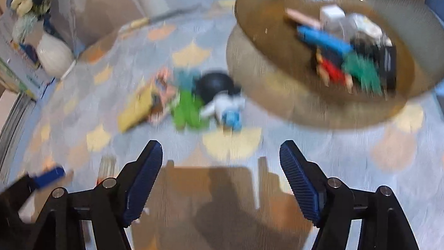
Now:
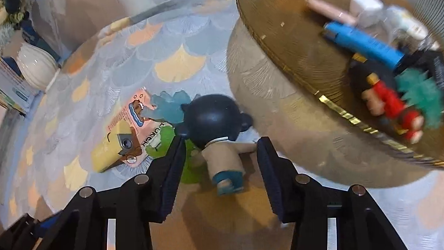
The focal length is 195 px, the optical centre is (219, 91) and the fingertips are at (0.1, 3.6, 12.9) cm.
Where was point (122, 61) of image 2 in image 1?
[144, 51]
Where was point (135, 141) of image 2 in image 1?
[160, 102]
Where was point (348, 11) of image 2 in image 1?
[318, 19]
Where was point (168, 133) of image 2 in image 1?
[185, 94]
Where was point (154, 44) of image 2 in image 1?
[171, 40]
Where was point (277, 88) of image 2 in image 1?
[261, 68]
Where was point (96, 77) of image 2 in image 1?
[118, 63]
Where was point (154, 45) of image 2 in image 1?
[171, 40]
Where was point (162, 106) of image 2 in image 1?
[182, 77]
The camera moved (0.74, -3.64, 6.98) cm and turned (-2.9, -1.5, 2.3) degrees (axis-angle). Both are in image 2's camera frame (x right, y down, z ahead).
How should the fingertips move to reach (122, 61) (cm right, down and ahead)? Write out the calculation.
Same point in image 1: (144, 51)
Lens distortion: too large to triangulate
Estimated depth ≈ 22.6 cm
Right of the camera ≈ -12.4 cm
Down from the camera ≈ -3.8 cm
Offset = (right, down, depth) - fingertips = (-12.4, -3.8, 22.6) - (0.1, 3.6, 12.9) = (-12.5, -7.4, 9.7) cm
Between the fingers? no
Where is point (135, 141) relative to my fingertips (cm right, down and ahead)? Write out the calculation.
Same point in image 1: (160, 102)
Lens distortion: too large to triangulate
Estimated depth ≈ 14.3 cm
Right of the camera ≈ -6.8 cm
Down from the camera ≈ 4.0 cm
Offset = (right, down, depth) - fingertips = (-6.8, 4.0, 14.3) - (0.1, 3.6, 12.9) = (-6.9, 0.4, 1.4) cm
Between the fingers? no
